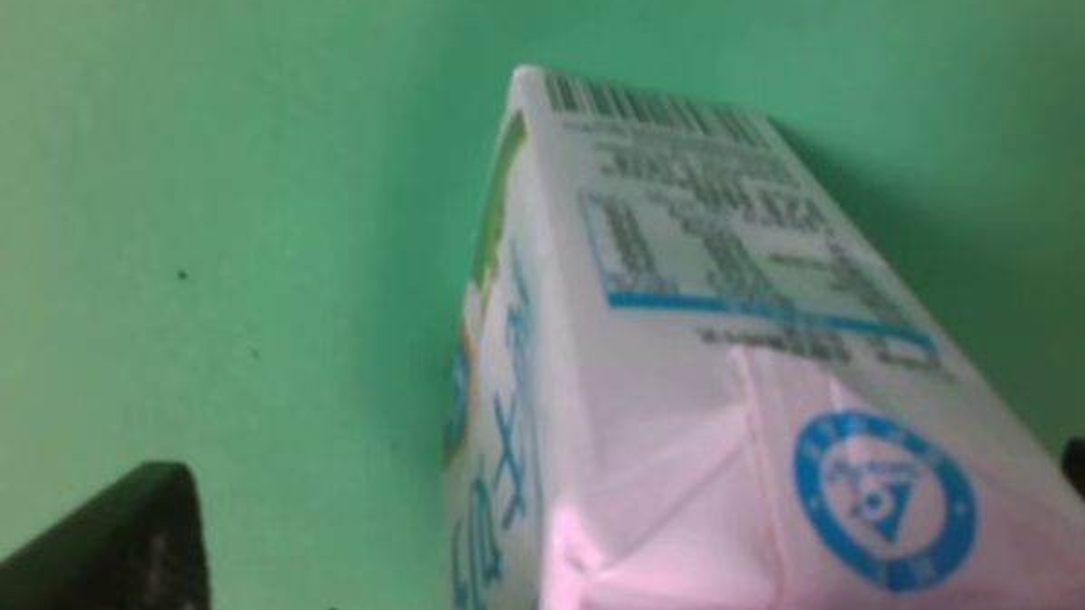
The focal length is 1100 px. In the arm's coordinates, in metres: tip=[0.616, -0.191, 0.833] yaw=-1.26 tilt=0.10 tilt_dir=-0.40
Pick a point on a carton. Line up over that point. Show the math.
Carton: at (726, 403)
Where the gripper would land: (560, 278)
Error right in the picture ≈ 0.004 m
Error up in the picture ≈ 0.027 m, after correcting for the viewing angle (in raw pixels, the point is below the landing spot)
Picture right, in the arm's axes = (cos(yaw), sin(yaw)) = (cos(-1.26), sin(-1.26)) = (0.306, -0.952)
Picture up, in the arm's axes = (-sin(yaw), cos(yaw)) = (0.952, 0.306)
Move = error right × picture right + error up × picture up = 0.004 × (0.306, -0.952) + 0.027 × (0.952, 0.306) = (0.027, 0.004) m
Target = tip + move = (0.616, -0.191) + (0.027, 0.004) = (0.643, -0.187) m
Length of the move = √(0.027² + 0.004²) = 0.027 m
Lined up before the move (within 0.02 m)? 0.027 ≥ 0.02, so no
